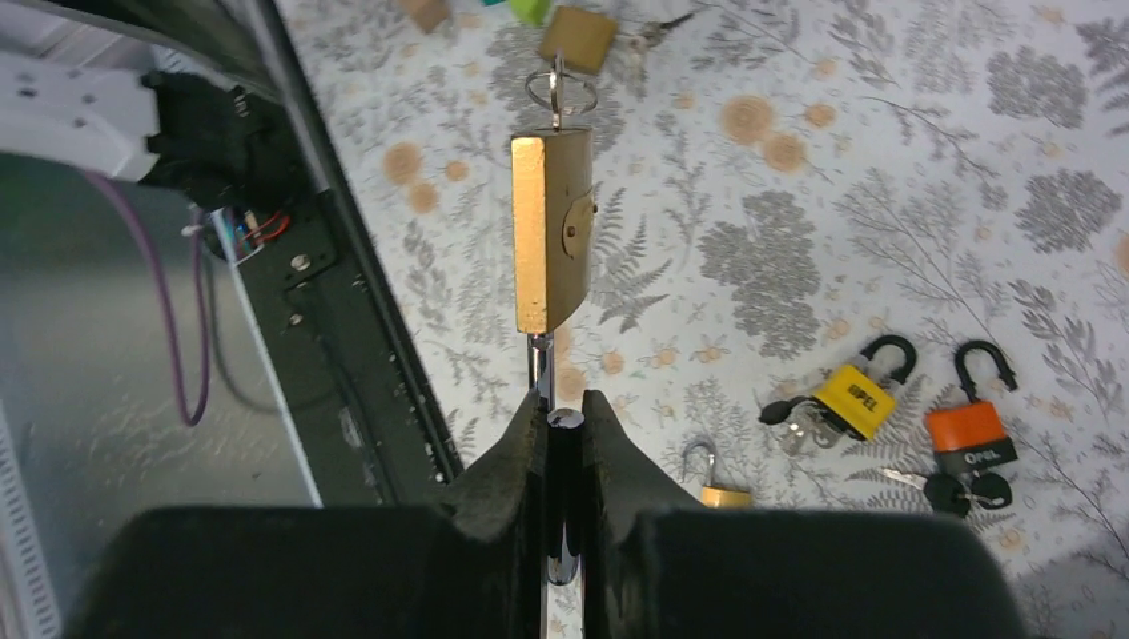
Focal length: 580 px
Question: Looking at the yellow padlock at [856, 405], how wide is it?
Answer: 4.3 centimeters

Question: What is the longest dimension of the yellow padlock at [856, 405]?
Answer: 8.3 centimeters

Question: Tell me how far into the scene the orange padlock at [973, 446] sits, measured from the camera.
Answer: 38.6 centimeters

